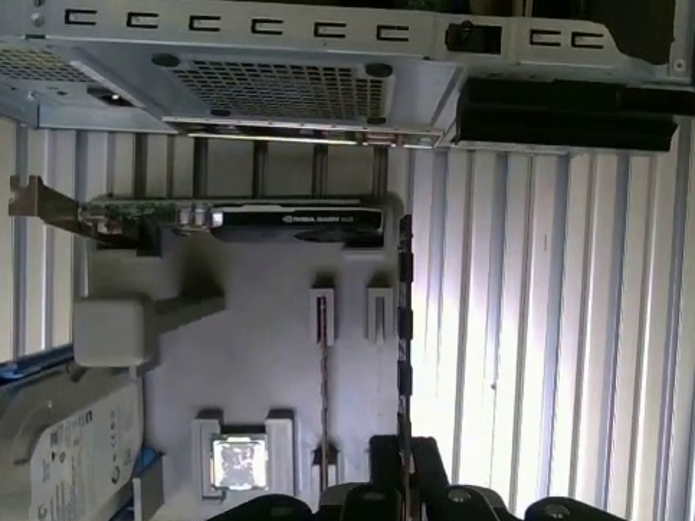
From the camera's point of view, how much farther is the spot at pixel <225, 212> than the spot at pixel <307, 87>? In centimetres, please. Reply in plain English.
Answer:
It's 5.1 cm deeper.
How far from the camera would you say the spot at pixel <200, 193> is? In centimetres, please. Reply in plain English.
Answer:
It's roughly 37.6 cm from the lens.
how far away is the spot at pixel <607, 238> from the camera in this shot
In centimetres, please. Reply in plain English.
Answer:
37.0 cm, roughly.
